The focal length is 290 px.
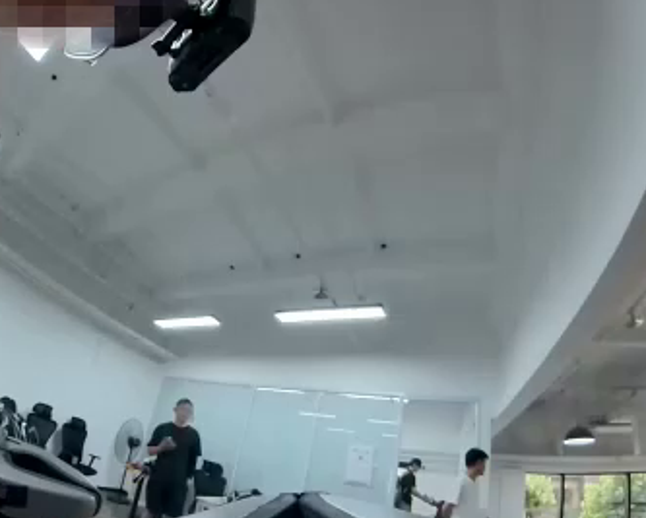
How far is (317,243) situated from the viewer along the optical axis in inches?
142.33

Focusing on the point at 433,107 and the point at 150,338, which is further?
the point at 150,338

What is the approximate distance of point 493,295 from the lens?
3.447 metres

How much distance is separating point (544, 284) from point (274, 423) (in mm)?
3563

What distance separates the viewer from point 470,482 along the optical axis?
2.113 m

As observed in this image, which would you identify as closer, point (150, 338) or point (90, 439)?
point (90, 439)

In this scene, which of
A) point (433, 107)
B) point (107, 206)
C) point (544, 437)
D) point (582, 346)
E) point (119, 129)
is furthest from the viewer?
point (544, 437)

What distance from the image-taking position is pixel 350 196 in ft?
10.021

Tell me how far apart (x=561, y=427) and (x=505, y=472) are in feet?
4.799

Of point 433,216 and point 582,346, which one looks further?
point 433,216

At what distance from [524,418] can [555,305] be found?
16.047ft

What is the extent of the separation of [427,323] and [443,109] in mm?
2702

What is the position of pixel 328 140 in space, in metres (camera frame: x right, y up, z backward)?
(0.054, 1.045, -2.650)

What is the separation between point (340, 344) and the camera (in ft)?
13.636

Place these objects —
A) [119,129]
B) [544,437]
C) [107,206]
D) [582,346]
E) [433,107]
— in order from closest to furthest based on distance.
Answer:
1. [582,346]
2. [433,107]
3. [119,129]
4. [107,206]
5. [544,437]

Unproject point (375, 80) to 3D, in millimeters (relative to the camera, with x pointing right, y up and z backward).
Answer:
(388, 1354, -2187)

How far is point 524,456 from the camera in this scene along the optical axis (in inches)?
165.14

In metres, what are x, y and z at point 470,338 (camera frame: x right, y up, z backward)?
(1.974, -0.966, -3.596)

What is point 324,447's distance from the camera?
10.423 feet

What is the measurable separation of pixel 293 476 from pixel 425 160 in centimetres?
381.1

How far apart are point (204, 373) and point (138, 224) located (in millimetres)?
2648

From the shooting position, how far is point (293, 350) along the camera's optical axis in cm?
434.2

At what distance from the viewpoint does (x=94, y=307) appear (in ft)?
12.387
